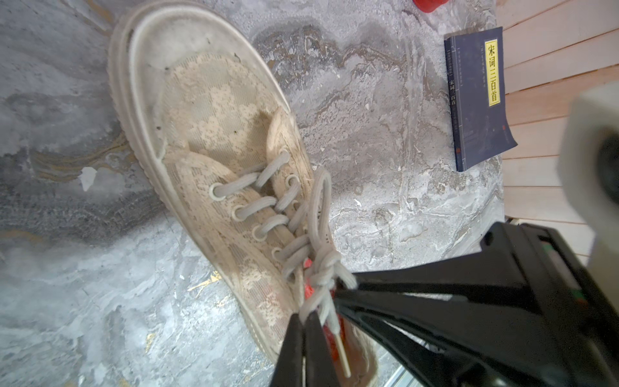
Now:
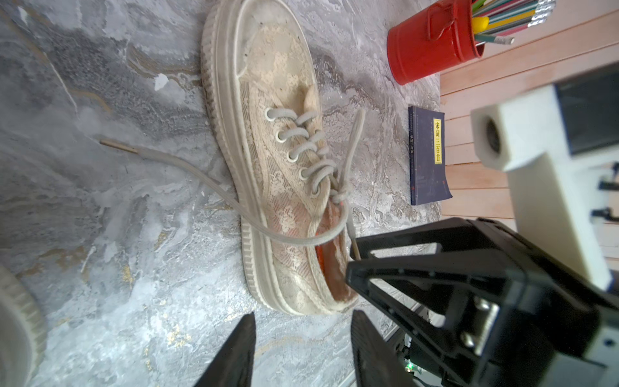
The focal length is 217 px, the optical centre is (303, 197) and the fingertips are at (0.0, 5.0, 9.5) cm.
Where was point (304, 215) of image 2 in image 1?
[289, 302]
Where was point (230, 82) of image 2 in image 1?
[153, 168]
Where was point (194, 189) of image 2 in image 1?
[170, 277]
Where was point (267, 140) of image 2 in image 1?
[222, 226]
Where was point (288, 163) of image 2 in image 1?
[257, 243]
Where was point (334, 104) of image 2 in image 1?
[330, 90]
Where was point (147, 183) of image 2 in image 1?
[114, 295]
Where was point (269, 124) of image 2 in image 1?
[220, 204]
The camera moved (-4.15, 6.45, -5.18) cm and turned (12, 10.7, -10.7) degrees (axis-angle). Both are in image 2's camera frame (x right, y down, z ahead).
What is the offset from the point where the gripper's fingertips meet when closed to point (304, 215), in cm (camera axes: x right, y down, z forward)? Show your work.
Same point in image 1: (289, 302)
Lens distortion: small
With the camera's turn undone = (289, 302) rotated by (-12, -10.7, 10.7) degrees = (214, 362)
Shift in y = 362 − 215 = 147 px
Pixels from centre = 362 − 197 = 165 px
Depth = (focal length × move down − pixels from centre × move ahead) / shift = (217 × 6.45 − 165 × (-5.18)) / 147 = (1399.65 − (-854.7)) / 147 = 2254.35 / 147 = 15.3 cm
Right of the camera ≈ 0.0 cm
Down from the camera ≈ 1.1 cm
Offset = (right, down, depth) − fingertips = (0.0, 1.1, 15.3) − (0.0, 5.0, 9.5) = (0.0, -3.9, 5.8) cm
Would the fingertips close on that exact spot? no
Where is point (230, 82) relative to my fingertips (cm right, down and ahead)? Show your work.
Same point in image 1: (153, 168)
Lens distortion: small
With the camera's turn undone = (153, 168) rotated by (-12, -10.7, 10.7) degrees = (93, 177)
Shift in x = 93 − 230 = -137 px
Pixels from centre = 93 − 303 = -210 px
Depth = (focal length × move right − pixels from centre × move ahead) / shift = (217 × (-4.15) − (-210) × (-5.18)) / (-137) = (-900.55 − 1087.8) / (-137) = -1988.35 / (-137) = 14.5 cm
Right of the camera ≈ -4.9 cm
Down from the camera ≈ -7.3 cm
Offset = (right, down, depth) − fingertips = (-4.9, -7.3, 14.5) − (0.0, 5.0, 9.5) = (-4.9, -12.3, 5.0) cm
Would the fingertips close on that exact spot? no
